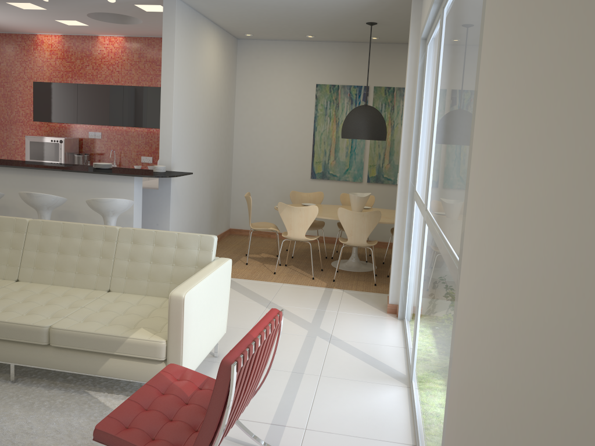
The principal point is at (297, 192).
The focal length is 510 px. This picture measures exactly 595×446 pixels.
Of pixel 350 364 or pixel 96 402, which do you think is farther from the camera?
pixel 350 364

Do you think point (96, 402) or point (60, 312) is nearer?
point (96, 402)

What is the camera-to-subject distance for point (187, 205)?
663 centimetres

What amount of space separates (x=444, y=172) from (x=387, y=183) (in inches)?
215

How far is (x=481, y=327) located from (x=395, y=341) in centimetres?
342

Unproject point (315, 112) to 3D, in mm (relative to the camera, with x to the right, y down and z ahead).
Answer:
(281, -1265, 8164)

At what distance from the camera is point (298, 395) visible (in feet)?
11.2

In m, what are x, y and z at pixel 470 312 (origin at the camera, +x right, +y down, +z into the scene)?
(0.45, 0.31, 1.33)

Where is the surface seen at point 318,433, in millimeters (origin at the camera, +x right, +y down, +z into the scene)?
(120, 1405, 2999)

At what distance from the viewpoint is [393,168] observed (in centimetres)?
805

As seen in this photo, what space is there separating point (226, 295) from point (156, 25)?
511 cm

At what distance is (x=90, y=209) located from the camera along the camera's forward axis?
5.59 m

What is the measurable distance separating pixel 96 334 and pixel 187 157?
11.8ft

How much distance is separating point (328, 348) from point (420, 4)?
3209 mm

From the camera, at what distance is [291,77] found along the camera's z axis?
819 centimetres

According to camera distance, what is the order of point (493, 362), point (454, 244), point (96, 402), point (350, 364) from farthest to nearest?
point (350, 364) → point (96, 402) → point (454, 244) → point (493, 362)

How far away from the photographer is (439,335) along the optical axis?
2.39 m

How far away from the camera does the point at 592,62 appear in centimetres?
65

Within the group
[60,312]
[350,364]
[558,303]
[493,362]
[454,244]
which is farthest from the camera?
[350,364]

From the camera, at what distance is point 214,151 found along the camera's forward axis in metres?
7.52

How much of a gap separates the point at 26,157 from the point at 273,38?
4569 millimetres

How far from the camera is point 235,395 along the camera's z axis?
86.2 inches

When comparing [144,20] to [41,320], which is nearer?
[41,320]
